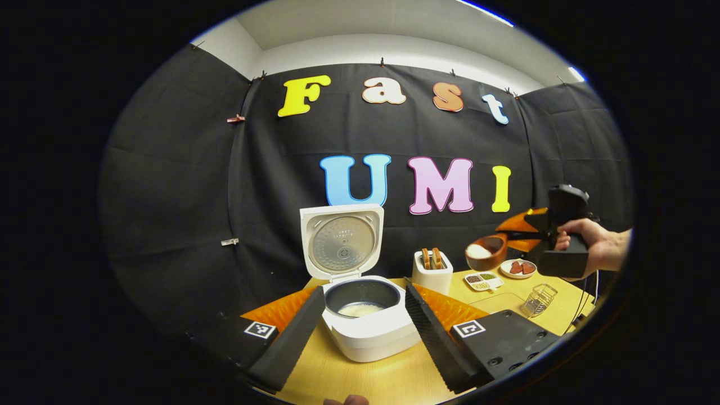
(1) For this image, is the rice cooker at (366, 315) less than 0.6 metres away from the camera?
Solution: yes
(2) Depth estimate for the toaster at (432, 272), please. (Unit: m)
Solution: Its depth is about 0.522 metres.
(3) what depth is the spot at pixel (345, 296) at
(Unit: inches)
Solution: About 19.4 inches.
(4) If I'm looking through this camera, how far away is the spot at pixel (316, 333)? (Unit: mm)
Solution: It's roughly 387 millimetres from the lens.
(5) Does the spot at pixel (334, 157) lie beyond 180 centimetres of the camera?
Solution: no
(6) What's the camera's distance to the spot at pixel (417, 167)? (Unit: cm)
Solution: Somewhere near 80.0 centimetres.
